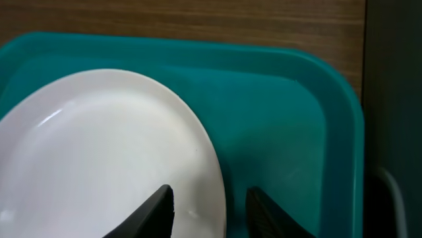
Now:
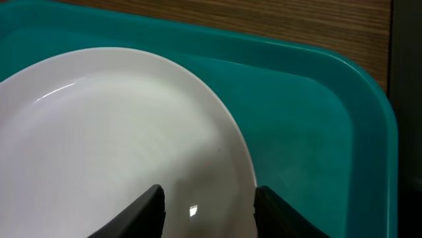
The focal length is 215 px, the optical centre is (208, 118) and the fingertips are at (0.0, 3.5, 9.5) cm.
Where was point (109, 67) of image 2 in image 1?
[102, 87]
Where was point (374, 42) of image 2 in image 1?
[348, 34]
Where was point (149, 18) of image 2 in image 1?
[132, 38]
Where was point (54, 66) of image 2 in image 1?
[55, 89]
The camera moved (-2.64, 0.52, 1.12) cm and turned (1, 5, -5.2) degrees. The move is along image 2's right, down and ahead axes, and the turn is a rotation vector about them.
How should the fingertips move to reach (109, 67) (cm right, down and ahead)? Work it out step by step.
Match in image 1: (102, 87)
Lens distortion: small
Corrected for the turn = (102, 87) rotated by (-1, -5, 5.2) degrees = (81, 79)
Disparity in x = 81 - 109 = -28 px
Pixels from centre = 81 - 208 = -127 px
Depth = (focal length * move right - pixels from centre * move ahead) / disparity = (215 * (-2.64) - (-127) * 1.12) / (-28) = (-567.6 - (-142.24)) / (-28) = -425.36 / (-28) = 15.2 cm
Right of the camera = (x - centre x) * depth / focal length = (109 - 208) * 15.2 / 215 = -7.0 cm
Down from the camera = (y - centre y) * depth / focal length = (67 - 118) * 15.2 / 215 = -3.6 cm
From the fingertips = (right, down, depth) - fingertips = (-7.0, -3.6, 15.2) - (0.0, 3.5, 9.5) = (-7.0, -7.1, 5.7) cm
Is that point where the fingertips would close? no
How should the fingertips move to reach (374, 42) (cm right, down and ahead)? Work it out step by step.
Match in image 1: (348, 34)
Lens distortion: small
Corrected for the turn = (348, 34) rotated by (-1, -5, 5.2) degrees = (328, 54)
Disparity in x = 328 - 374 = -46 px
Pixels from centre = 328 - 208 = 120 px
Depth = (focal length * move right - pixels from centre * move ahead) / disparity = (215 * (-2.64) - 120 * 1.12) / (-46) = (-567.6 - 134.4) / (-46) = -702 / (-46) = 15.3 cm
Right of the camera = (x - centre x) * depth / focal length = (374 - 208) * 15.3 / 215 = 11.8 cm
Down from the camera = (y - centre y) * depth / focal length = (42 - 118) * 15.3 / 215 = -5.4 cm
From the fingertips = (right, down, depth) - fingertips = (11.8, -5.4, 15.3) - (0.0, 3.5, 9.5) = (11.8, -8.9, 5.8) cm
Is that point where the fingertips would close? no
